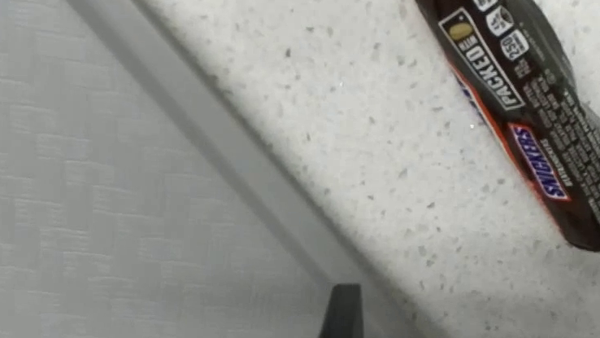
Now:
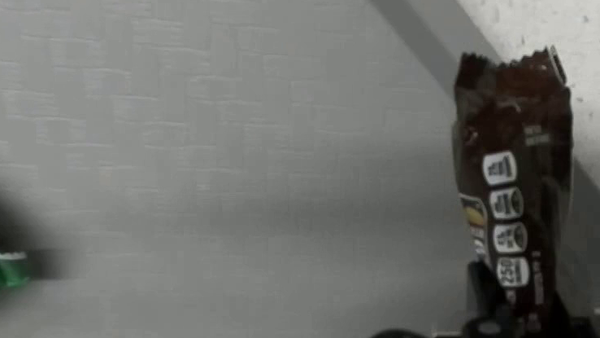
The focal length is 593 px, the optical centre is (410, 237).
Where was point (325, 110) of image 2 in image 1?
[101, 189]
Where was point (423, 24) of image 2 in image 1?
[186, 113]
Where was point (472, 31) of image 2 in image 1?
[235, 124]
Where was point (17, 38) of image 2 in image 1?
out of view
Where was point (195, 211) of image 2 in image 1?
out of view
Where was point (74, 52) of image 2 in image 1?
out of view
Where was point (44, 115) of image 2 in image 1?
out of view
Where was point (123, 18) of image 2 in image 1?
out of view
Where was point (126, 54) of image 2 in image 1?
out of view
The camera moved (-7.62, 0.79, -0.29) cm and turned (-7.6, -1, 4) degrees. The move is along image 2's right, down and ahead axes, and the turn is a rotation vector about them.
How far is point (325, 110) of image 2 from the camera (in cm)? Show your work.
Same point in image 1: (101, 189)
Lens distortion: small
Corrected for the turn = (101, 189) rotated by (7.6, 1, -4) degrees = (103, 131)
Parallax in x = 103 − 325 = -222 px
Pixels from centre = 103 − 410 = -307 px
Depth = (focal length × move right − pixels from centre × move ahead) ÷ parallax = (593 × (-7.62) − (-307) × (-0.29)) ÷ (-222) = (-4518.66 − 89.03) ÷ (-222) = -4607.69 ÷ (-222) = 20.8 cm
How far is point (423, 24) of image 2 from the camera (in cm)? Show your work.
Same point in image 1: (186, 113)
Lens distortion: small
Corrected for the turn = (186, 113) rotated by (7.6, 1, -4) degrees = (179, 46)
Parallax in x = 179 − 423 = -244 px
Pixels from centre = 179 − 410 = -231 px
Depth = (focal length × move right − pixels from centre × move ahead) ÷ parallax = (593 × (-7.62) − (-231) × (-0.29)) ÷ (-244) = (-4518.66 − 66.99) ÷ (-244) = -4585.65 ÷ (-244) = 18.8 cm
